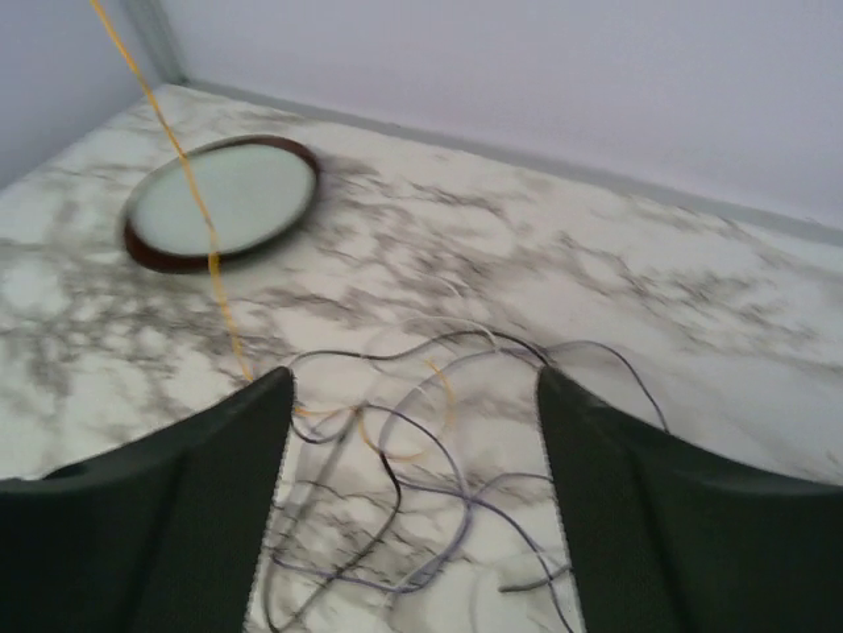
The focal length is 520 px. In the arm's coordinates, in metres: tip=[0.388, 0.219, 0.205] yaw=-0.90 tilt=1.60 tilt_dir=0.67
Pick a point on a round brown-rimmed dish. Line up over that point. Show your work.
Round brown-rimmed dish: at (145, 253)
Where the gripper would land: (468, 571)
Gap right in the image ≈ -0.273 m
Gap up in the image ≈ 0.267 m
Image right, in the arm's axes = (cos(yaw), sin(yaw)) = (cos(-0.90), sin(-0.90)) = (0.622, -0.783)
Image up, in the arm's axes = (-sin(yaw), cos(yaw)) = (0.783, 0.622)
Move = gap right × image right + gap up × image up = -0.273 × (0.622, -0.783) + 0.267 × (0.783, 0.622) = (0.039, 0.380) m
New position = tip + move = (0.388, 0.219) + (0.039, 0.380) = (0.427, 0.599) m
Length of the move = √(0.039² + 0.380²) = 0.382 m
Lined up before moving (within 0.02 m)? 0.382 ≥ 0.02, so no
